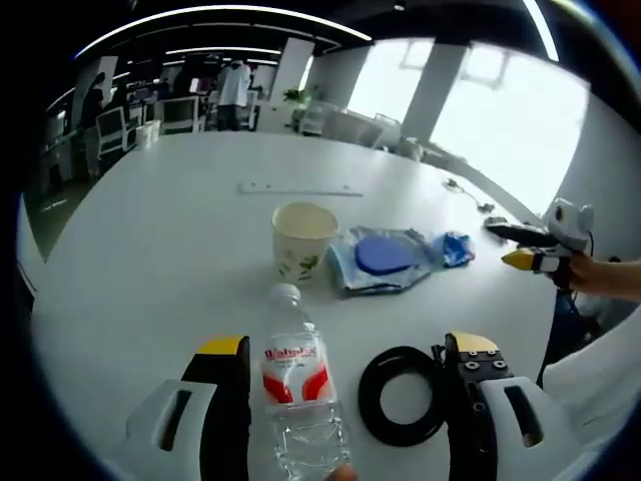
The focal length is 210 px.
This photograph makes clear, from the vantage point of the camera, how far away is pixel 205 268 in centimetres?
22.2

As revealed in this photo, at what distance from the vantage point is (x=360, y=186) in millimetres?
561

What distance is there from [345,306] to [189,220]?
0.885ft

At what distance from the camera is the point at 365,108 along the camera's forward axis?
134.19 inches

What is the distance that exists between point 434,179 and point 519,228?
0.824 m

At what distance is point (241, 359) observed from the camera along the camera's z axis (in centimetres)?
8.0

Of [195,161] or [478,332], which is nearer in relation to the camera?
[478,332]

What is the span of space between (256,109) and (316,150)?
239.1cm

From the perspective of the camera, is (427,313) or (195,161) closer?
(427,313)

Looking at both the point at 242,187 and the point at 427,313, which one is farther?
the point at 242,187

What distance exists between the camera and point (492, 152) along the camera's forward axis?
1.743 metres

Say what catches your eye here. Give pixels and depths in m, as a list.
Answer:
- paper cup (301, 241): 0.196 m

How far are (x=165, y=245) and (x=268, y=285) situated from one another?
0.549 feet

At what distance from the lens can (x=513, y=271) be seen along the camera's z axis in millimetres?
495

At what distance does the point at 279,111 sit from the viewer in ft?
8.110

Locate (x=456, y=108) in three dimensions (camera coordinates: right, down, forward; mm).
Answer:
(1425, -1721, 1939)

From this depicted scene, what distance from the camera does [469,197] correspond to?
40.10 inches

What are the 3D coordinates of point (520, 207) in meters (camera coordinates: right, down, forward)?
(1.854, -0.409, 1.596)
